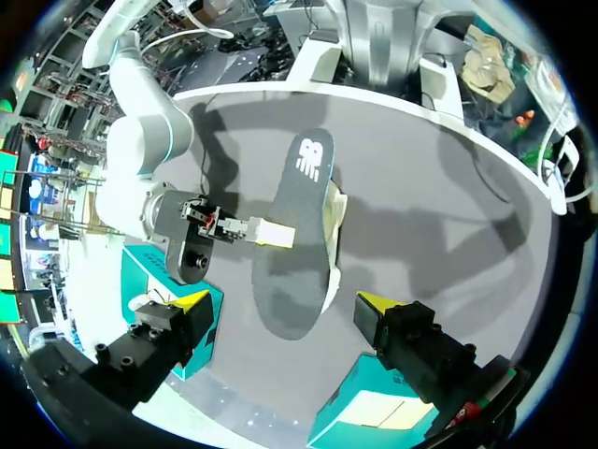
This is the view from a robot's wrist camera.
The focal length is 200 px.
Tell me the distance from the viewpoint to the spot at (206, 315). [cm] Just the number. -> 9.2
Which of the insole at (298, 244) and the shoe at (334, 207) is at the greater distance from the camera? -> shoe
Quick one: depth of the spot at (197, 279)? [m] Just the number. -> 0.231
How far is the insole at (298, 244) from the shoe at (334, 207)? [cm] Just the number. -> 18.0
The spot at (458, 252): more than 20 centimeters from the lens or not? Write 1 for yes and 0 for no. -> 1
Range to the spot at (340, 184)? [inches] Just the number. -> 17.1
